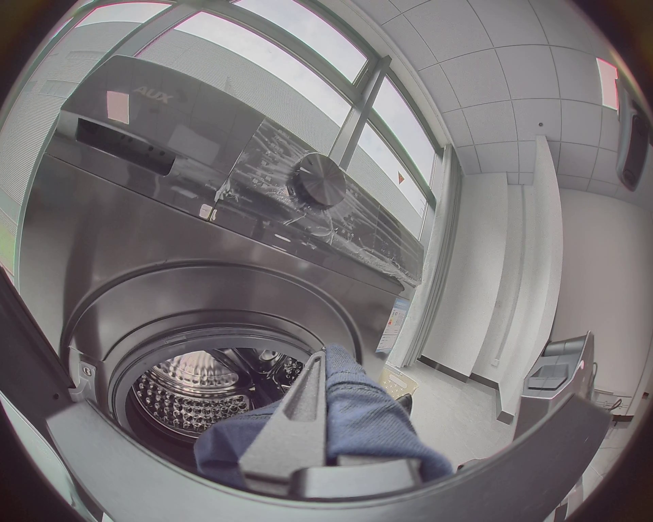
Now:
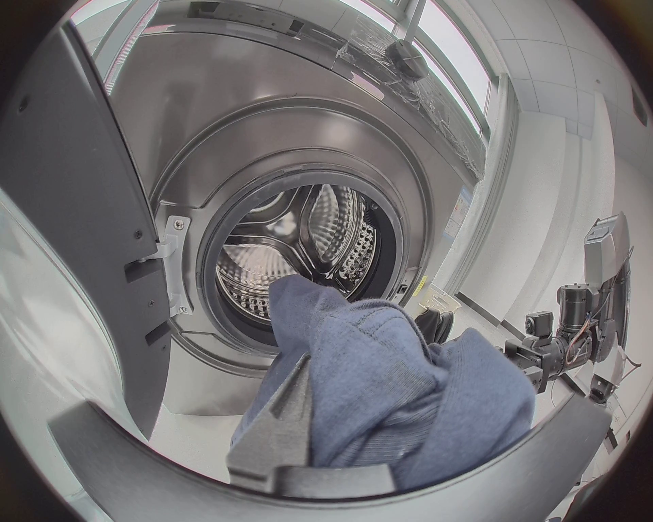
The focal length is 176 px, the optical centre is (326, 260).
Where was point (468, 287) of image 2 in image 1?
[429, 350]
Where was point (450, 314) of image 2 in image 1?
[407, 397]
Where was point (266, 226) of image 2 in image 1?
hidden
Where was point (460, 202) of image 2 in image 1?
[394, 314]
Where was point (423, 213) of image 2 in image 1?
[347, 342]
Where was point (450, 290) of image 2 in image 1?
[411, 358]
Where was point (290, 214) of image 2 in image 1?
hidden
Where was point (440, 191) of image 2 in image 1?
[367, 316]
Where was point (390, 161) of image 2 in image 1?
[297, 306]
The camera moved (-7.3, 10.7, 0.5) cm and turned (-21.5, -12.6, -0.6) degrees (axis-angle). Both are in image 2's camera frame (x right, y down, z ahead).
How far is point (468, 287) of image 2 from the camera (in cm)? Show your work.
In image 1: (429, 350)
Lens distortion: too large to triangulate
Depth ≈ 186.4 cm
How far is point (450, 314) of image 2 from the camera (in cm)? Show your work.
In image 1: (407, 397)
Lens distortion: too large to triangulate
Depth ≈ 67.8 cm
